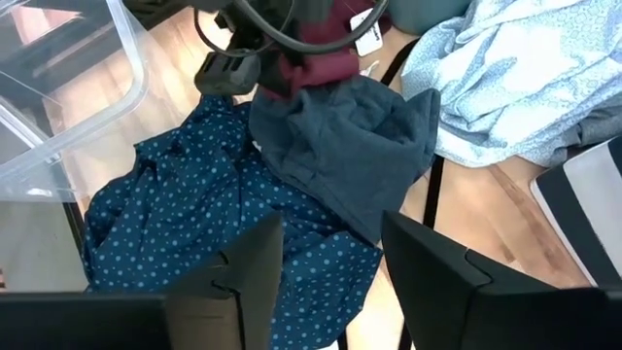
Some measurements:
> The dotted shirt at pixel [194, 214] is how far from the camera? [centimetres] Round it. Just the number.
33
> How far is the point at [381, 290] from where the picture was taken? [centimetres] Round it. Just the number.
35
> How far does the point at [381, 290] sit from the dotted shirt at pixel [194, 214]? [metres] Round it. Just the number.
0.22
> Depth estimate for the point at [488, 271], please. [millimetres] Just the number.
63
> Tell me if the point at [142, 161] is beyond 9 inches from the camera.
yes
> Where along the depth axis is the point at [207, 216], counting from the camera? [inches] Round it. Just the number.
13
